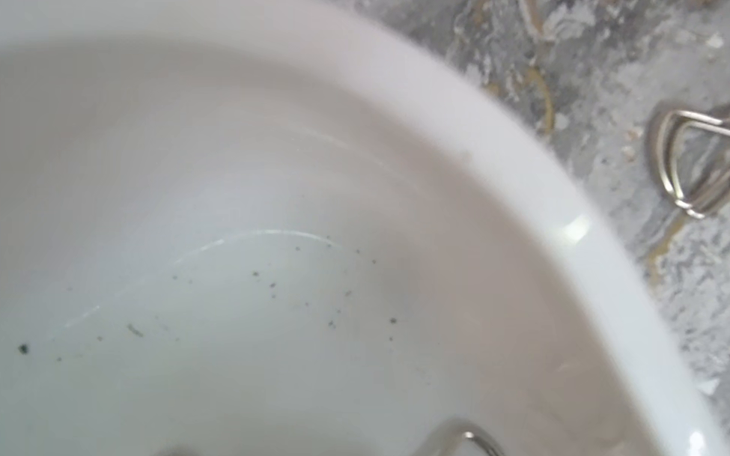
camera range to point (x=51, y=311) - 97 millimeters.
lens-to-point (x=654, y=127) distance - 102 millimeters.
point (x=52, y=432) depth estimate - 97 millimeters.
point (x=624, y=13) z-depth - 102 millimeters.
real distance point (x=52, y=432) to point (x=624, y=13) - 136 millimeters.
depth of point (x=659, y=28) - 102 millimeters.
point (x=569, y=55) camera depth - 102 millimeters.
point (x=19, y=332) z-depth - 96 millimeters.
